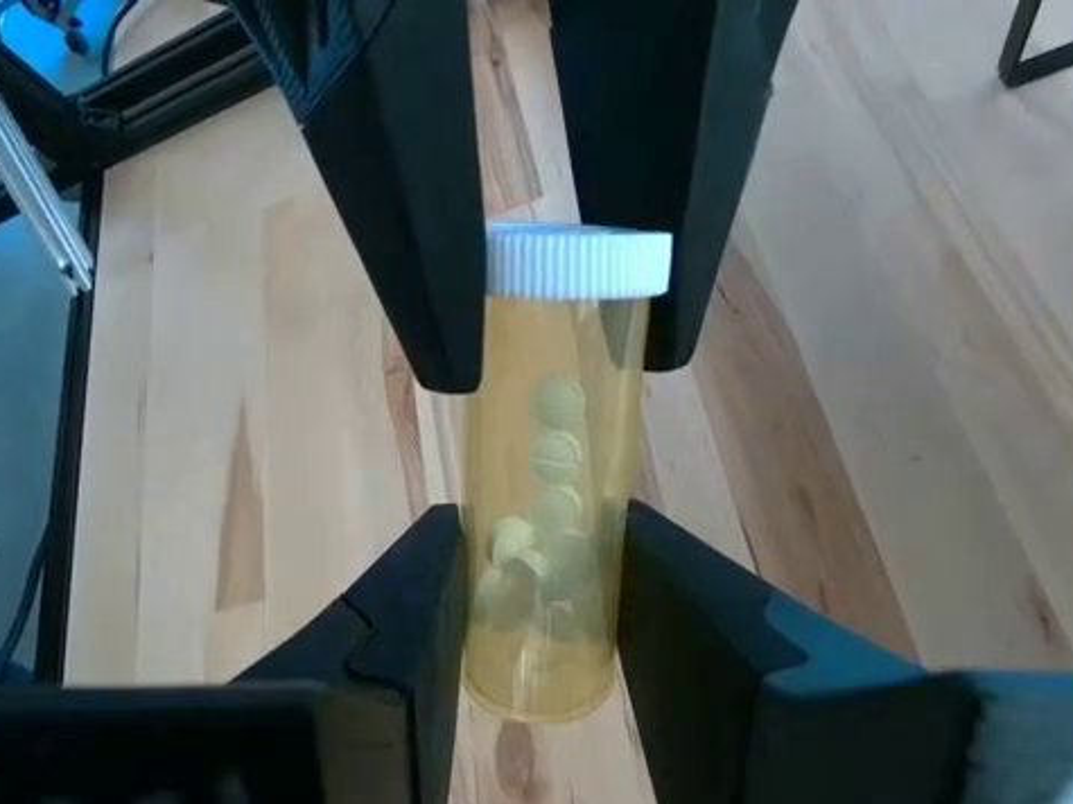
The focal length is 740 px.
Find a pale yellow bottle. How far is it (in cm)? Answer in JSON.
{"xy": [574, 274], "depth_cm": 7.9}
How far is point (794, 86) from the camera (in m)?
0.351
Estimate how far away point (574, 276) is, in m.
0.079
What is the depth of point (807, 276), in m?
0.316
